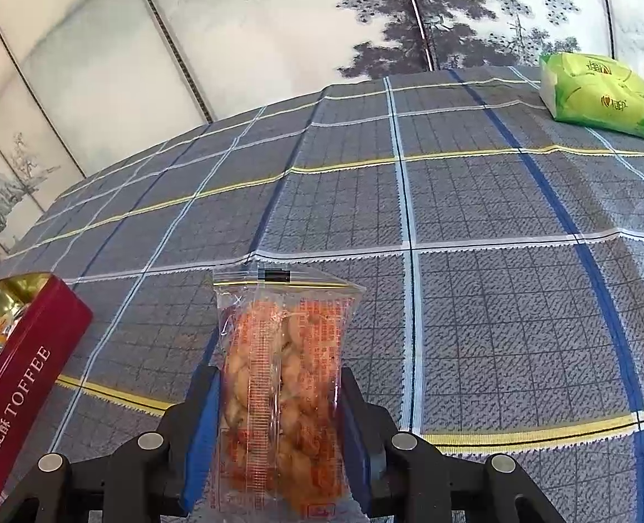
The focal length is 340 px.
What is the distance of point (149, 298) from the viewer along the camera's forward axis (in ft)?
0.731

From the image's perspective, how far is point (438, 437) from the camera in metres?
0.110

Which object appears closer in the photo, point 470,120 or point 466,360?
point 466,360

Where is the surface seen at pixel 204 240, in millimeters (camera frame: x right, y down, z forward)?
(-91, -17, 258)

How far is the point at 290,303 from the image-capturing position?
4.62 inches

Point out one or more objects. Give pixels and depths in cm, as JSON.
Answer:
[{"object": "tin", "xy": [7, 406], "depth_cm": 14.1}, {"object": "checked tablecloth", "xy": [496, 255], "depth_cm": 16.7}]

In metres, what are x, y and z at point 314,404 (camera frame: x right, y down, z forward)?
(-0.002, 0.045, 0.101)

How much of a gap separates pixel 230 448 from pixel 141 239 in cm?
26.2

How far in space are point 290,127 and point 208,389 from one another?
0.369 m

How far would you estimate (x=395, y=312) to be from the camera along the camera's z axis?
0.160m

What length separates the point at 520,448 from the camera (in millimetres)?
96

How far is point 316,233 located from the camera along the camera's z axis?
0.222 metres

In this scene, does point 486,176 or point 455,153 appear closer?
point 486,176

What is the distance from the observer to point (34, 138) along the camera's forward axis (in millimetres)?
765

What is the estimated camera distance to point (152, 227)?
0.307m

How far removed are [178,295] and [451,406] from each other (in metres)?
0.180

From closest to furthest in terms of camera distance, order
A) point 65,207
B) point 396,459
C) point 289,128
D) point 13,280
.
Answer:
point 396,459, point 13,280, point 289,128, point 65,207

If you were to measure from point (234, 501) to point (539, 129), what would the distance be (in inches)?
13.56
